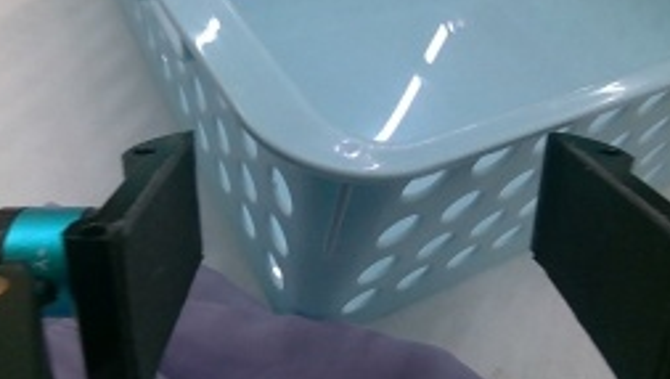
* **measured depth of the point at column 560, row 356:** 0.162 m
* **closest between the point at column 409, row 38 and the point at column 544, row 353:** the point at column 544, row 353
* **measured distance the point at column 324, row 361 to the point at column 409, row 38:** 0.153 m
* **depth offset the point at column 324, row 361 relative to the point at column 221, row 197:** -0.035 m
